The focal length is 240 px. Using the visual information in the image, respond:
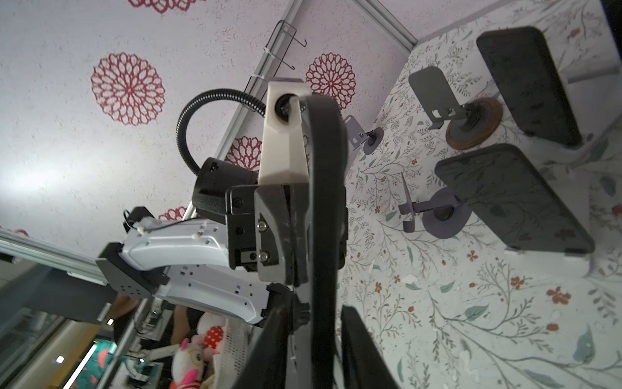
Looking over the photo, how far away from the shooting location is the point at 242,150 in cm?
74.2

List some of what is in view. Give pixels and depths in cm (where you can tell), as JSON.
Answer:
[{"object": "empty purple phone stand", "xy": [434, 213], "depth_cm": 39.8}, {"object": "empty black stand", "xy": [456, 120]}]

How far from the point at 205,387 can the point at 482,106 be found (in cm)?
94.4

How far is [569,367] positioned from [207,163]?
394mm

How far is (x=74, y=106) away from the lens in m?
0.61

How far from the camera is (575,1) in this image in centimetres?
33.2

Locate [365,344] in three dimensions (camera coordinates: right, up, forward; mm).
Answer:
(16, -42, 73)

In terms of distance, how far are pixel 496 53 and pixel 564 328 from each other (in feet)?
0.86

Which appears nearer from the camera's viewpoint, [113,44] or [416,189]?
[416,189]

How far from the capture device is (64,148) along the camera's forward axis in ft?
2.07

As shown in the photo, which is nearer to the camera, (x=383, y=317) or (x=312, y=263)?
(x=312, y=263)

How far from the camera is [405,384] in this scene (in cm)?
33.7

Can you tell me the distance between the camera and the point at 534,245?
0.812ft

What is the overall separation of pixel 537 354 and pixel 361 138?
1.704 feet

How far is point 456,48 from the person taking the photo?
53.2 centimetres

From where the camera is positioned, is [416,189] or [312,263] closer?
[312,263]

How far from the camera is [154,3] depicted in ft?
1.94

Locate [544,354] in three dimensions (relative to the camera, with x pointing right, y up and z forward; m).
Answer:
(0.223, -0.143, 0.231)
